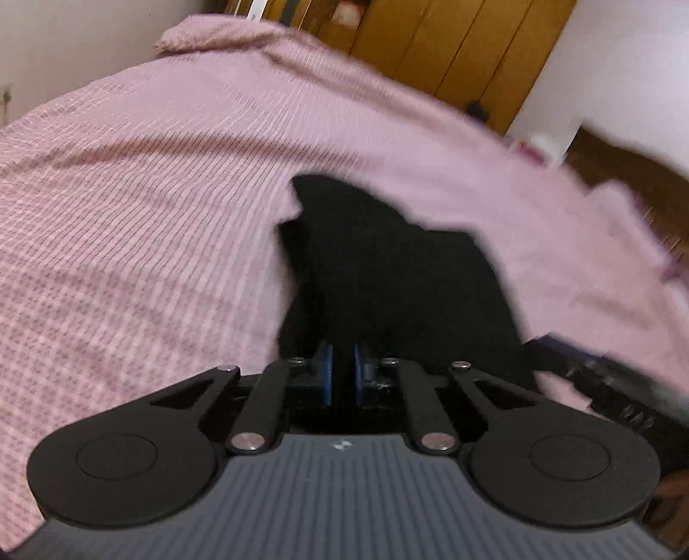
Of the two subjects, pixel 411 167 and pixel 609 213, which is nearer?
pixel 411 167

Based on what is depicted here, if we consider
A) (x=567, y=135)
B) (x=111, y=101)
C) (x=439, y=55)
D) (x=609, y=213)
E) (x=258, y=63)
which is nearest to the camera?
(x=111, y=101)

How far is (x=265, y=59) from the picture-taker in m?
0.811

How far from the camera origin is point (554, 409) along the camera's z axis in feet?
0.208

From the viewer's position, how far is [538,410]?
6.5 centimetres

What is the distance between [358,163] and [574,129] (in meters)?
2.418

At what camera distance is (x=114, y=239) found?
0.198m

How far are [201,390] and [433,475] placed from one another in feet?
0.225

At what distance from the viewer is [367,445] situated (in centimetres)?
6.0

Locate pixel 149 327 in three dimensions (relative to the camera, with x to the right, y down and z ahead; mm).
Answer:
(-118, 31, 169)

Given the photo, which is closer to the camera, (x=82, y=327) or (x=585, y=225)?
(x=82, y=327)

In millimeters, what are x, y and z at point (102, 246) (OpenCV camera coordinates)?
(-178, -22, 188)

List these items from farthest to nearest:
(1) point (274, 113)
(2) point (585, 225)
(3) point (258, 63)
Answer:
(2) point (585, 225), (3) point (258, 63), (1) point (274, 113)

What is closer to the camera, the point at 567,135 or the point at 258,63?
the point at 258,63

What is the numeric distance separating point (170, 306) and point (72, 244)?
0.329 ft

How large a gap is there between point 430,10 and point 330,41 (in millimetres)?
987

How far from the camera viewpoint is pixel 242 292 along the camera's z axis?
0.217 metres

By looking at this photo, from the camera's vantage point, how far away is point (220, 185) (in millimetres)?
296

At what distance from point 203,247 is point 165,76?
53.5cm

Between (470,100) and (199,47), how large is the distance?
8.551 ft

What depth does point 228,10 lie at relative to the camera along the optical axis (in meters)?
2.139

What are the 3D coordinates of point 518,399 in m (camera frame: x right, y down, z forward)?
(0.048, 0.034, 0.076)

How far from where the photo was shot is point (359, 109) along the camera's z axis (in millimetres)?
761
